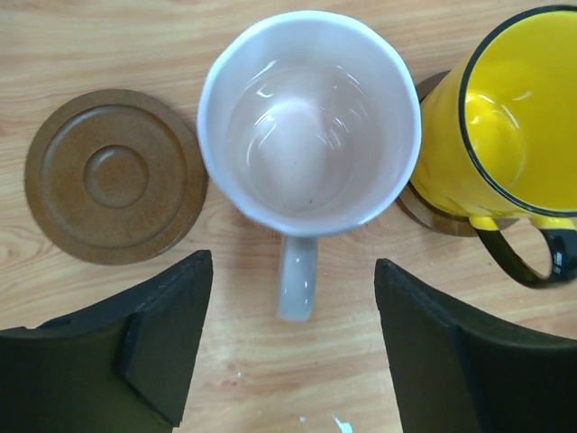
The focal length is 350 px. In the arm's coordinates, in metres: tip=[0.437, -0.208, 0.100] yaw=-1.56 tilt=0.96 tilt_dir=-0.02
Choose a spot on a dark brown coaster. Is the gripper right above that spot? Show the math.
Dark brown coaster: pixel (117, 179)
Going straight down, the gripper lands at: (292, 263)
Error right in the picture ≈ -0.109 m
Error up in the picture ≈ 0.047 m
Picture right, in the arm's axes = (cos(yaw), sin(yaw)) = (cos(-1.56), sin(-1.56)) = (0.011, -1.000)
Picture up, in the arm's axes = (-sin(yaw), cos(yaw)) = (1.000, 0.011)
Move = error right × picture right + error up × picture up = -0.109 × (0.011, -1.000) + 0.047 × (1.000, 0.011) = (0.046, 0.110) m
New position = tip + move = (0.437, -0.208) + (0.046, 0.110) = (0.483, -0.098) m
Length of the move = √(0.046² + 0.110²) = 0.119 m
Lined up (within 0.02 m)? 0.119 ≥ 0.02, so no
